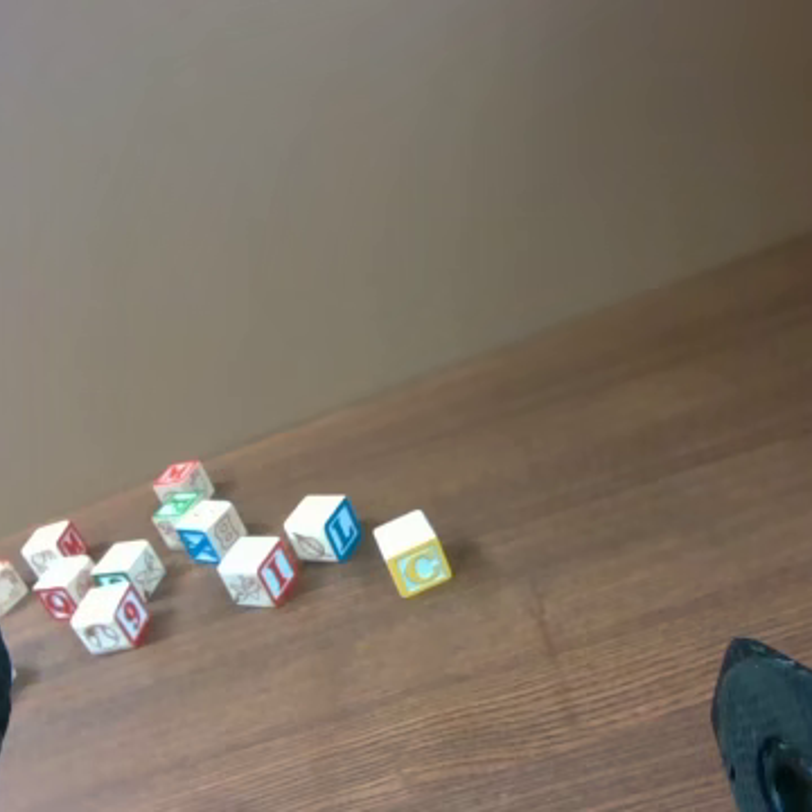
**For my lab report, what is the width of the yellow-lettered cube, in cm? Roughly is fine. Say it as you would aloud.**
Three centimetres.

**Please tell me the depth of the yellow-lettered cube as seen from the camera. Use cm. Roughly is fine. Say it as you would aloud.**
Thirty-eight centimetres.

